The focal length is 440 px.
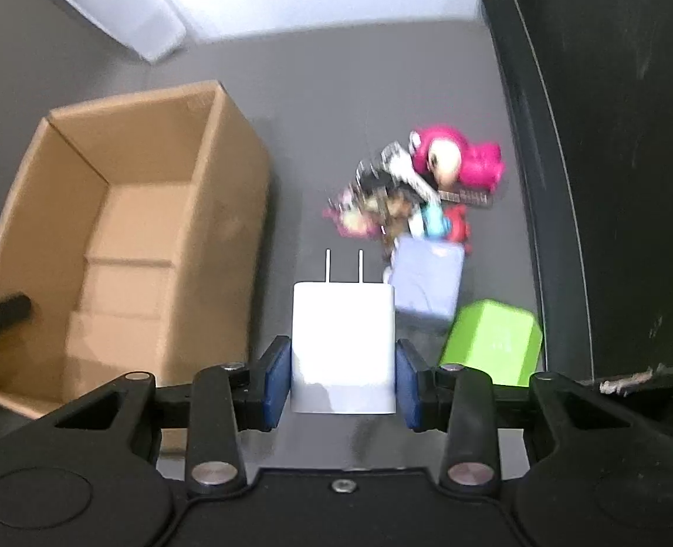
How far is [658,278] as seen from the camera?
190 millimetres

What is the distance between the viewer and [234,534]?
0.048 meters

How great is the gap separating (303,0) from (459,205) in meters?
0.264

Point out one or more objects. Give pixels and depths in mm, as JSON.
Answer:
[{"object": "cardboard box", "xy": [56, 230], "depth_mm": 277}]

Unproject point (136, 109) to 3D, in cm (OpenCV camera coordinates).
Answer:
(-12.9, -10.3, 24.6)

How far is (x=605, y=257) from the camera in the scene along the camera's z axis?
24.4cm

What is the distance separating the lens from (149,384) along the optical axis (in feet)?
0.285

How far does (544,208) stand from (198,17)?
1.275 ft

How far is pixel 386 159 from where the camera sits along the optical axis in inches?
11.98

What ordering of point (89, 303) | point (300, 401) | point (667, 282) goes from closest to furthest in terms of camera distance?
1. point (300, 401)
2. point (667, 282)
3. point (89, 303)

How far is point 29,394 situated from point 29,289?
75 mm

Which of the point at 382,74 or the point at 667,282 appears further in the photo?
the point at 382,74

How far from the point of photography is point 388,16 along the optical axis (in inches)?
15.03

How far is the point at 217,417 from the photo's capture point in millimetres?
76

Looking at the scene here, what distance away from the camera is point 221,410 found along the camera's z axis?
0.079 metres

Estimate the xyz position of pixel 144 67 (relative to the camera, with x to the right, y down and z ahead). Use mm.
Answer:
(-199, -209, 383)

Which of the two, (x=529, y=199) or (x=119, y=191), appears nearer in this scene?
(x=529, y=199)

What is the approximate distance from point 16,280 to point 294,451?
22.0cm
